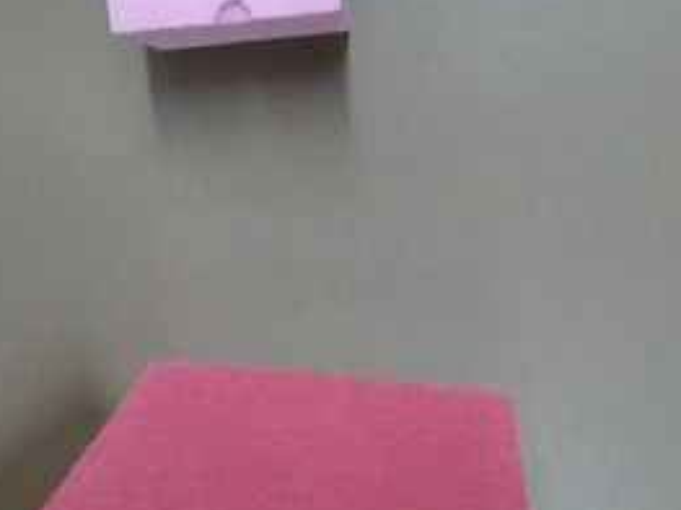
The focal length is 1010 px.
depth reading for the spot at pixel (244, 107) - 32.0 cm
depth at the spot at pixel (552, 332) - 32.8 cm
further back: the spot at pixel (488, 498) or the spot at pixel (418, 210) - the spot at pixel (418, 210)
the spot at pixel (125, 19) z-depth - 25.9 cm
